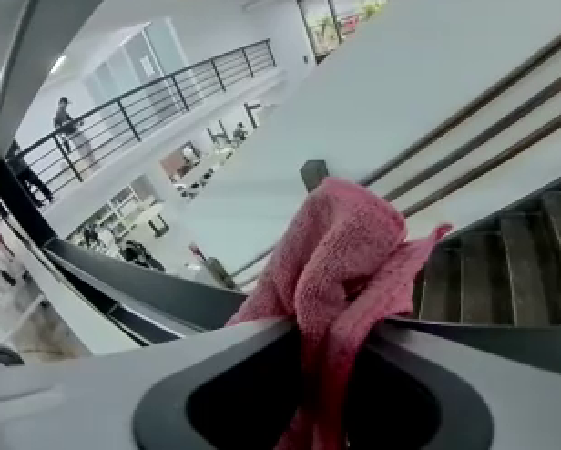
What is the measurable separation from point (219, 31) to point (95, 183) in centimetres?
411.6

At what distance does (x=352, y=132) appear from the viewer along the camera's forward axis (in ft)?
4.72

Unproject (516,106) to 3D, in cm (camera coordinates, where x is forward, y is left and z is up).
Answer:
(89.1, -106.7, 52.1)

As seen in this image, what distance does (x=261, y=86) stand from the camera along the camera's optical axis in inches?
237.72

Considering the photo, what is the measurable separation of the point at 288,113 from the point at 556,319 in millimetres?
1683

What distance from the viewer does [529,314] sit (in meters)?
0.80

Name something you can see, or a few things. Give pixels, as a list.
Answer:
- pink cloth (341,252)

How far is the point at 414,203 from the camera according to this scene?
5.006 feet

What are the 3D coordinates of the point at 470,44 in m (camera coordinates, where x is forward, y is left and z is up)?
(0.844, -0.806, 0.770)

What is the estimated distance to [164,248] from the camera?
6.67 meters

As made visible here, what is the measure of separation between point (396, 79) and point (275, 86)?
6.69 meters

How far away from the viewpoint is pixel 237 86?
5.59 metres

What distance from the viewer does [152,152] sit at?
4142 millimetres

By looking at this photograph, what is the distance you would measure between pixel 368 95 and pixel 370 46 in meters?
0.25

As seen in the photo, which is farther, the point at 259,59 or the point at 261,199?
the point at 259,59

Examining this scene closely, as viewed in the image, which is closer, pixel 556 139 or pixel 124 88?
pixel 556 139

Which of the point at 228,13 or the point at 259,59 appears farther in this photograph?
the point at 259,59

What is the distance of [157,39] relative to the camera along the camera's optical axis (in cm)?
458.3
